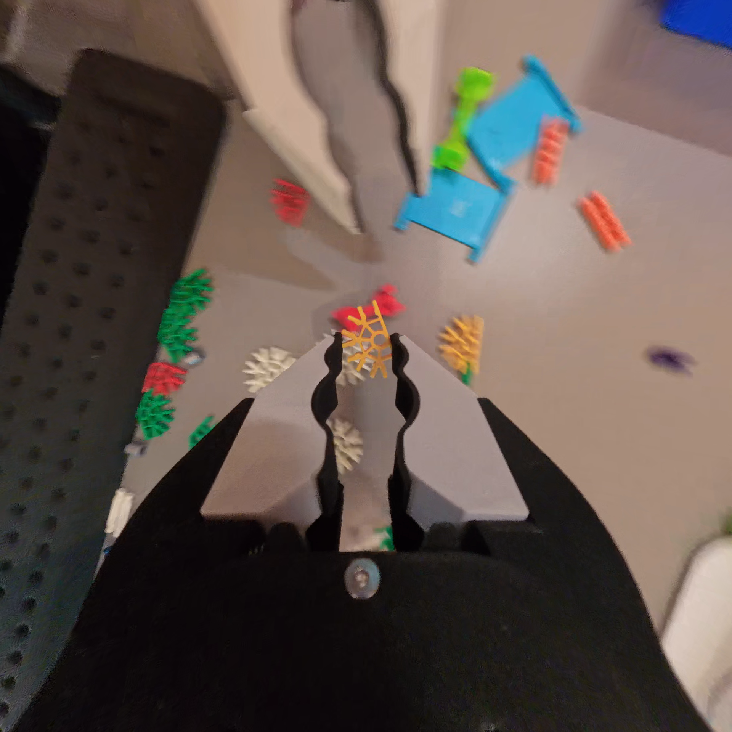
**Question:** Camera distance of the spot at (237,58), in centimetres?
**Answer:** 10.1 centimetres

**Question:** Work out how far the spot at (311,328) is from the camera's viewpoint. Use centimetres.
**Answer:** 21.4 centimetres

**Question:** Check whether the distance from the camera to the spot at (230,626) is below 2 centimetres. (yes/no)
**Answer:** no

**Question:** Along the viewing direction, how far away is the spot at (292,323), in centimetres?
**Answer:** 21.5 centimetres

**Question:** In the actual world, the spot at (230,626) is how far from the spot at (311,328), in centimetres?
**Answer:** 18.2 centimetres

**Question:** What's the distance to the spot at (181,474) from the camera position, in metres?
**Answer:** 0.070 metres

